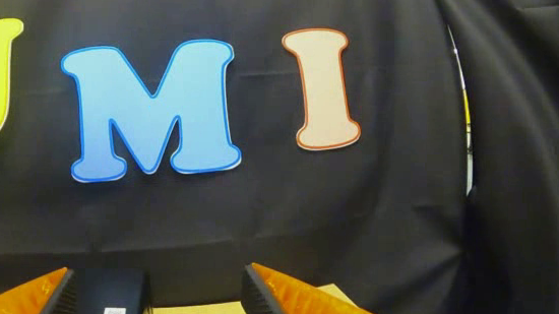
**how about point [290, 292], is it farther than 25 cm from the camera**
No

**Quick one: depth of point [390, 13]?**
About 73.8 cm.

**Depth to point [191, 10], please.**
Point [191, 10] sits about 58.5 cm away.

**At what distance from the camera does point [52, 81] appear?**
Roughly 49.0 cm from the viewpoint.

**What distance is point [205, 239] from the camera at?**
I'd estimate 63.0 cm.

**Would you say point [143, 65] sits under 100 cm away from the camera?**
Yes

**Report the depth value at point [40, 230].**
50.3 cm, roughly.

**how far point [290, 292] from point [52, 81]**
Approximately 60.8 cm.

